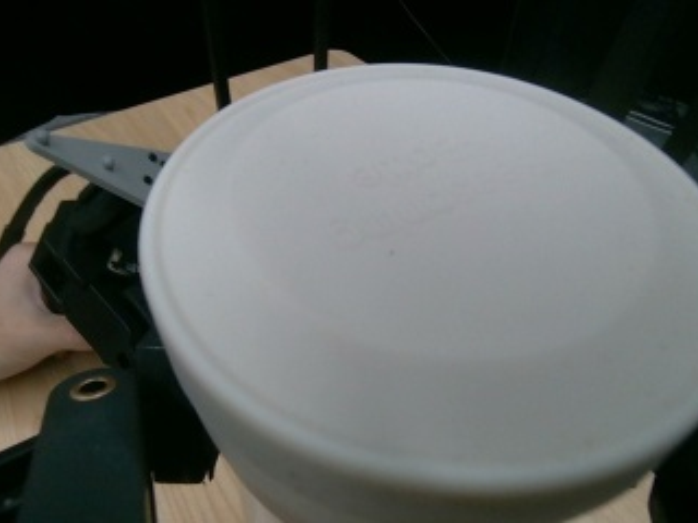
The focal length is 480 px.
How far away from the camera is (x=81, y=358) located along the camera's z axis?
0.317 metres

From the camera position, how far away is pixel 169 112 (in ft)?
1.565

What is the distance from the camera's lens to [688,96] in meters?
1.636

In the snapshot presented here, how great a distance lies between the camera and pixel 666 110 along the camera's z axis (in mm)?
1645

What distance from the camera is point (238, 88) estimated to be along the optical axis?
1.660 feet

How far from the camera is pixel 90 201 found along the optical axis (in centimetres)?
24.3

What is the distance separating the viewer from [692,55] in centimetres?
157.5

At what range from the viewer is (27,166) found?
41.7cm

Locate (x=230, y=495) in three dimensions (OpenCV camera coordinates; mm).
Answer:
(-65, 129, 258)

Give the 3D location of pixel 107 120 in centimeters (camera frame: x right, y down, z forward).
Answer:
(-24.0, -14.0, 46.4)

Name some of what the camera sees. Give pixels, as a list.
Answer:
- cup (443, 295)
